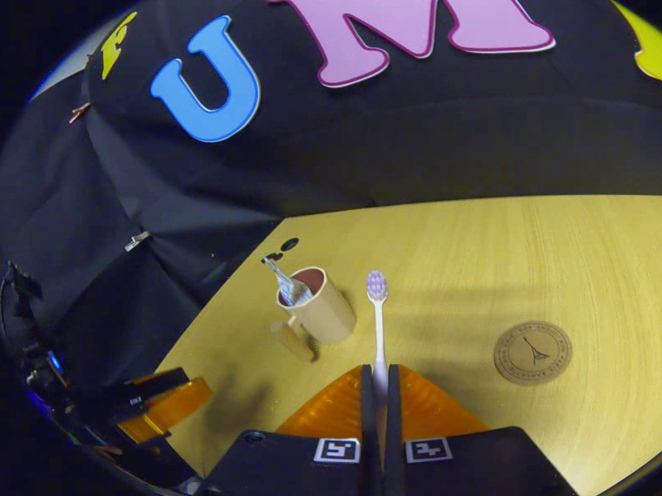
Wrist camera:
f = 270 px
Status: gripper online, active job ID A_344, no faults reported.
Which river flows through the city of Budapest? The Danube
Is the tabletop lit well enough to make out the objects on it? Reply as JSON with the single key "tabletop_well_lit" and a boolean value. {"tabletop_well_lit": true}
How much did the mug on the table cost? Can't tell from the photo.
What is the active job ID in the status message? A_344
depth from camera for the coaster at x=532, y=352 205 mm
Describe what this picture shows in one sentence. A gripper with orange fingers holds a toothbrush over a light wooden table with a beige mug and a round brown coaster, in front of a dark backdrop with colorful letters.
